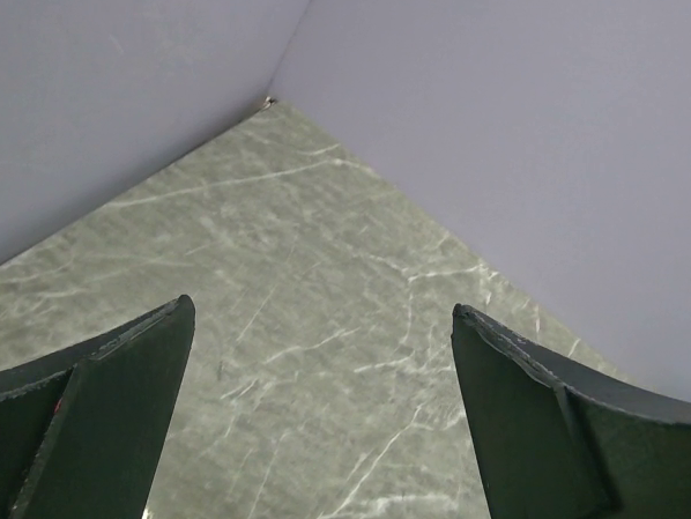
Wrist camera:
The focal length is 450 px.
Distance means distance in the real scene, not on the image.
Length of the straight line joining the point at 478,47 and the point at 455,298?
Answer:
~33.5 cm
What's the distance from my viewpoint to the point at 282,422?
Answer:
~41.6 cm
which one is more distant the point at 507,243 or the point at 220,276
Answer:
The point at 507,243
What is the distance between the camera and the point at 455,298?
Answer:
~64.9 cm
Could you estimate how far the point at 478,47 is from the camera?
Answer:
~57.8 cm
